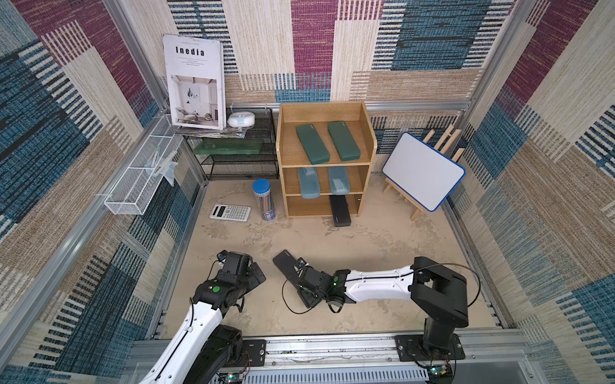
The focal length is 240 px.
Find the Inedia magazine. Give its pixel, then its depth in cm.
(196, 66), 77.2 cm
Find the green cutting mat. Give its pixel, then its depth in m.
(211, 146), 1.002 m
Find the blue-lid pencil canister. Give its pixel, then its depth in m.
(261, 187), 0.933 m
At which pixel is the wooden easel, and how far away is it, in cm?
(444, 143), 91.4 cm
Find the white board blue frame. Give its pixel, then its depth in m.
(434, 176), 0.892 m
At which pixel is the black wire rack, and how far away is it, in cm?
(229, 166), 121.1 cm
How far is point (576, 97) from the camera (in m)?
0.598
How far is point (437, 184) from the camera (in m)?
0.897
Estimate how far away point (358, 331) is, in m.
0.793
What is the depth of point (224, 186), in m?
1.205
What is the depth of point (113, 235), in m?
0.703
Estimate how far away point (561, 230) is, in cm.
64.5
